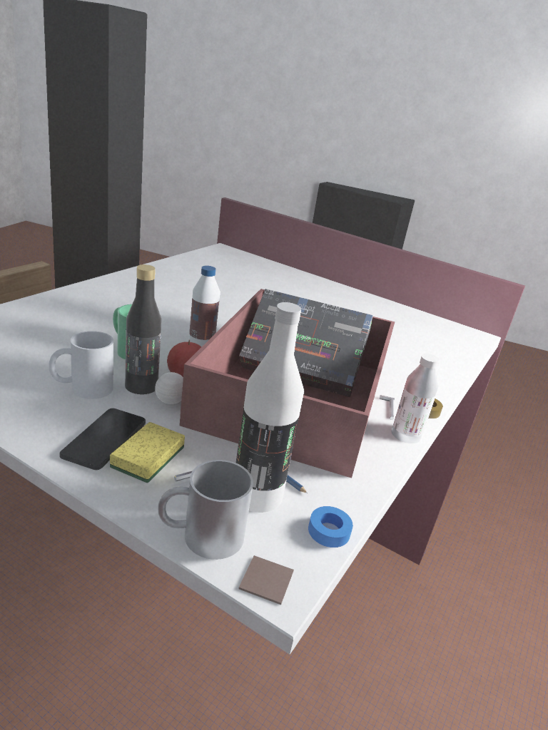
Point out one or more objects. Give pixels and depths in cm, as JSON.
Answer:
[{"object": "bottle", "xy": [272, 413], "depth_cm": 71.7}]

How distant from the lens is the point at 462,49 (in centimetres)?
321.4

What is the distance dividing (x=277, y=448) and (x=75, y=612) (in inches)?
45.74

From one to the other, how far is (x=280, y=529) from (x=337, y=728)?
94.0 centimetres

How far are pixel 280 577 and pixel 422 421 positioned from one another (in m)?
0.417

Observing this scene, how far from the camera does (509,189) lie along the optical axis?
135.43 inches

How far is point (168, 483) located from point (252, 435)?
17.0cm

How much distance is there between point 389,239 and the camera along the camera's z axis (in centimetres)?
355.2

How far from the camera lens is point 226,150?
3866 millimetres

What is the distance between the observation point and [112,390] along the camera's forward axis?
1013 mm

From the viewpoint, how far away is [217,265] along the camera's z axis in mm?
1695

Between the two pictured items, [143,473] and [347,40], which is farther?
[347,40]

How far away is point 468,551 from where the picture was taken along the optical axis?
2.012 meters

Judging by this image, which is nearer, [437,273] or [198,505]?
[198,505]

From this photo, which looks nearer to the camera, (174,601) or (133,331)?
(133,331)

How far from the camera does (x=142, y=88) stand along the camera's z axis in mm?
1935

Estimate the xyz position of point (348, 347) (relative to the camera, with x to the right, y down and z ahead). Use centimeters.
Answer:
(14.6, -3.4, 109.7)

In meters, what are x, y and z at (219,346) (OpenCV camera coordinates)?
(-0.100, -0.033, 1.028)
